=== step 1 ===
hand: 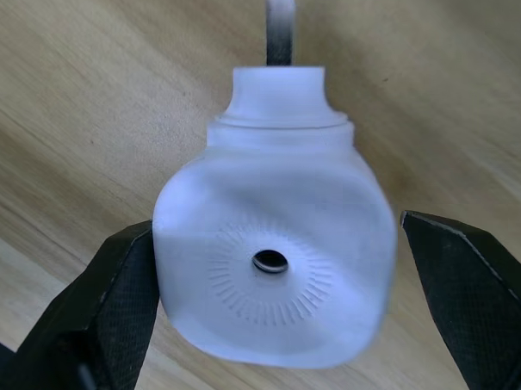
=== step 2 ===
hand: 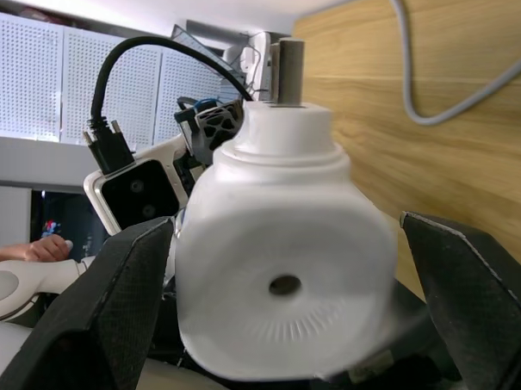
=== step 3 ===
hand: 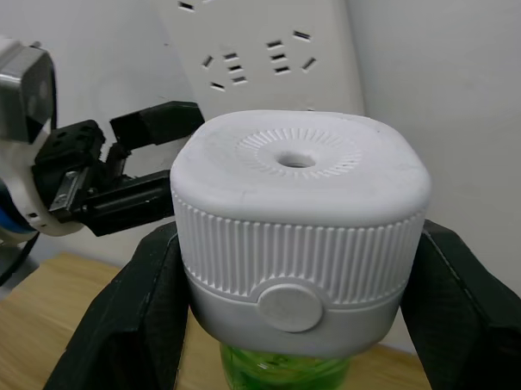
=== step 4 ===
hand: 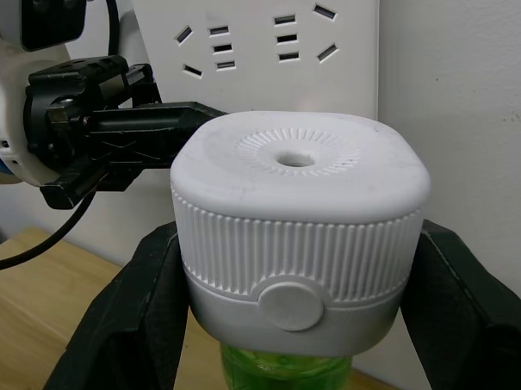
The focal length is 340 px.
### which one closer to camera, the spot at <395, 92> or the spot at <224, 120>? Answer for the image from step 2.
Looks like the spot at <224, 120>.

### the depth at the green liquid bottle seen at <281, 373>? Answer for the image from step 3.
Roughly 8.5 cm from the viewpoint.

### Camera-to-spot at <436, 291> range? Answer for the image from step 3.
7.0 cm from the camera.

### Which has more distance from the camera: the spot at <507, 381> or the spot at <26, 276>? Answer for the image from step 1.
The spot at <26, 276> is the more distant one.

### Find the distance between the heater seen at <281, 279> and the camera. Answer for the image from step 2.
It's roughly 9.3 cm from the lens.

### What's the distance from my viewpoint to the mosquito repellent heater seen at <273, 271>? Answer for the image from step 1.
Approximately 8.1 cm.

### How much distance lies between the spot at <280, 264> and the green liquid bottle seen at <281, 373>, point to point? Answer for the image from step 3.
Looks like 3.9 cm.

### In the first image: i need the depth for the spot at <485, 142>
That's 9.9 cm.

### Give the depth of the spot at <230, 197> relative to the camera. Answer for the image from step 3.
Its depth is about 6.1 cm.

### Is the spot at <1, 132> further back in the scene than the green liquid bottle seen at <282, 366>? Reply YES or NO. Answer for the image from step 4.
YES

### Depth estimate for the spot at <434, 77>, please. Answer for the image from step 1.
Estimated at 9.4 cm.

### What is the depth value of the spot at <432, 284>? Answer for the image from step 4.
It's about 7.2 cm away.

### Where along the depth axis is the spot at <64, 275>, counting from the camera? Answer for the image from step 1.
It's roughly 13.3 cm from the lens.

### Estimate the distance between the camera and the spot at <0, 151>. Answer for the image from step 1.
That's 11.7 cm.

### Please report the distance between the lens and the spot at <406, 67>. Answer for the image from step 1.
I'd say 9.4 cm.

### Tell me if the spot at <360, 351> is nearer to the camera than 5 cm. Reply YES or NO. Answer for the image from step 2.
NO

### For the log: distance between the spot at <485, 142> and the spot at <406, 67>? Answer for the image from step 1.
roughly 3.3 cm

